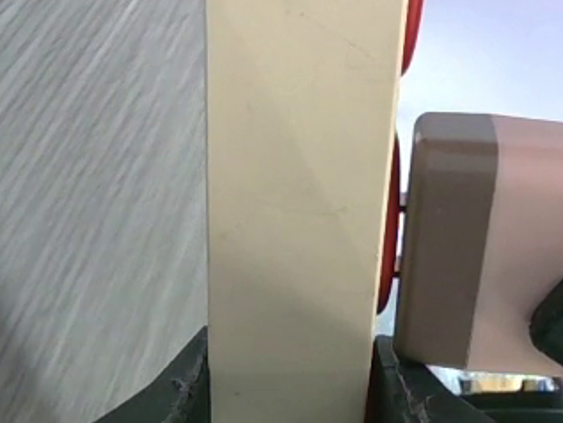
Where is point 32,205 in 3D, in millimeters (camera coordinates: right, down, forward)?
(-63, -1, 179)

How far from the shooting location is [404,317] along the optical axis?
113mm

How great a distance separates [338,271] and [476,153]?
28 millimetres

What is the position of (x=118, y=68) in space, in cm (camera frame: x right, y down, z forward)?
(-5.0, -4.4, 22.0)

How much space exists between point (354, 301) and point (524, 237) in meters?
0.028

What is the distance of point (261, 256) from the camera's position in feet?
0.361

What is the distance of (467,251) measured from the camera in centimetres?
10.7

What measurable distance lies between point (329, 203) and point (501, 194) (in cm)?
2.6

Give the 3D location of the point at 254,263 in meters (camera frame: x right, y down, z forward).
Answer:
(-0.004, 0.008, 0.111)

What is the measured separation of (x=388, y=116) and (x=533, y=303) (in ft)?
0.125

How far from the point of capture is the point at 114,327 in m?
0.205

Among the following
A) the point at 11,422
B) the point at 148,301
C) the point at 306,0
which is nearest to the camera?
the point at 306,0

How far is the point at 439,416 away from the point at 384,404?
21 millimetres

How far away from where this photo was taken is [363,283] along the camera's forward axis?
110 mm

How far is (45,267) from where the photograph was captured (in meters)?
0.181

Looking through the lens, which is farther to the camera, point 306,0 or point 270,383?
point 270,383

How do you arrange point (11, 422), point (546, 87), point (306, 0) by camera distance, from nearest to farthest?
point (306, 0) < point (11, 422) < point (546, 87)

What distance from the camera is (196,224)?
256mm

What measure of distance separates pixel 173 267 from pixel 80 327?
0.171ft

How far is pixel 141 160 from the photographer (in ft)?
0.743

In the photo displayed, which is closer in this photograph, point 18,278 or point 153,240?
point 18,278

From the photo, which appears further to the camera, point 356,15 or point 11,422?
point 11,422

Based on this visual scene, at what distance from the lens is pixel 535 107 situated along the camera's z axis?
19.94 inches
